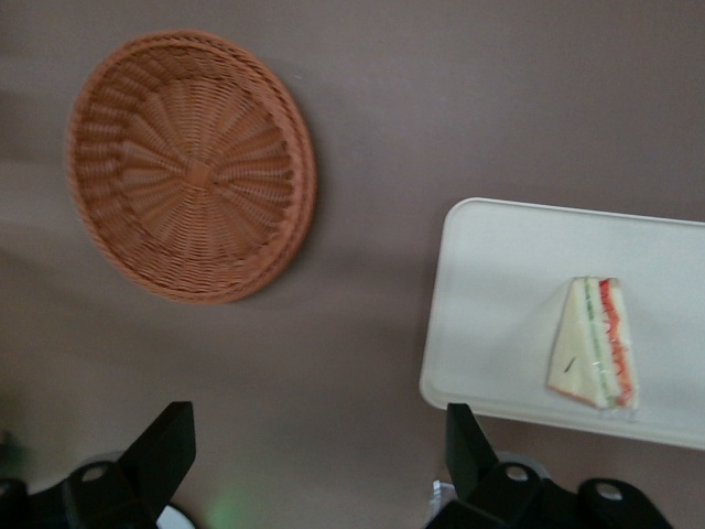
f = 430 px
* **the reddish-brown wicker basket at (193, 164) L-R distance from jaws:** Left: 17.9 cm.
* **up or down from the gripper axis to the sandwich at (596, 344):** Down.
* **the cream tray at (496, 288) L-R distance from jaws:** Right: 17.9 cm.
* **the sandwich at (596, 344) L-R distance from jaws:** Right: 26.3 cm.
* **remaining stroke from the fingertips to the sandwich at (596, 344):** 26.7 cm.
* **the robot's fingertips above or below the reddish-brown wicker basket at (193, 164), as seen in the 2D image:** Below.
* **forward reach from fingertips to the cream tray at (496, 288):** 33.8 cm.
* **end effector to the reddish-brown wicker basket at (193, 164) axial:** 36.8 cm.
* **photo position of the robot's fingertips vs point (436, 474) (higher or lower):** Higher.
